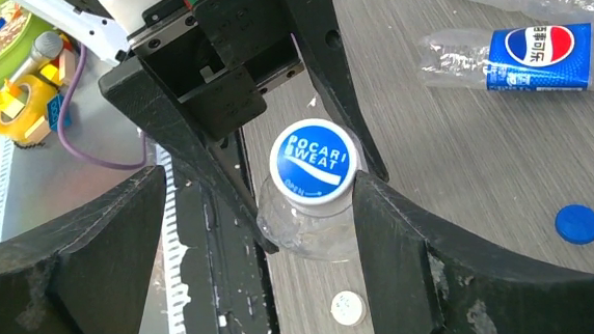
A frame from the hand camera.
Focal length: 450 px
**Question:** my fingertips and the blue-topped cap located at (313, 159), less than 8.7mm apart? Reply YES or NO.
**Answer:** NO

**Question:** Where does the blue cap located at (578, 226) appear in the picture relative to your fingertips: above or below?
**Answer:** below

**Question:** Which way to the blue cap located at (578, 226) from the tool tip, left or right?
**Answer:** right

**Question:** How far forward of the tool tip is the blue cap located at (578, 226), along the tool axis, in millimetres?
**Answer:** 82

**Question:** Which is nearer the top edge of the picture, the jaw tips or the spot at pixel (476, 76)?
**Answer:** the spot at pixel (476, 76)

